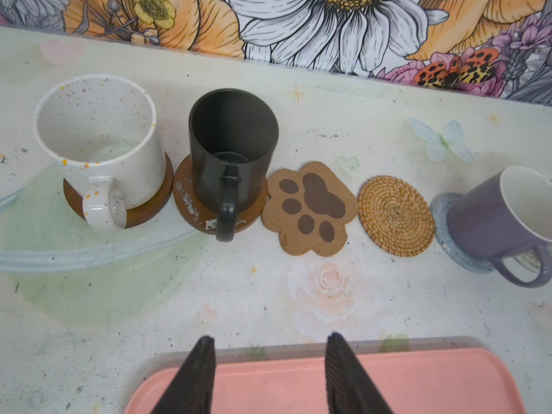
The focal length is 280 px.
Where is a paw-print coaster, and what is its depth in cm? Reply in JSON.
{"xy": [311, 207], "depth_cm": 34.6}
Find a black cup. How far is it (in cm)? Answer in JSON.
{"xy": [233, 122], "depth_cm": 29.4}
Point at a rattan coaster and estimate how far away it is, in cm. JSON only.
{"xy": [397, 219], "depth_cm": 36.6}
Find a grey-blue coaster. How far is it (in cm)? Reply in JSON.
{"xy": [444, 200], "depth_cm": 39.7}
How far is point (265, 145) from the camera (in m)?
0.28
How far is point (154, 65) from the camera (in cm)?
40.6
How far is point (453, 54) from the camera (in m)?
0.49
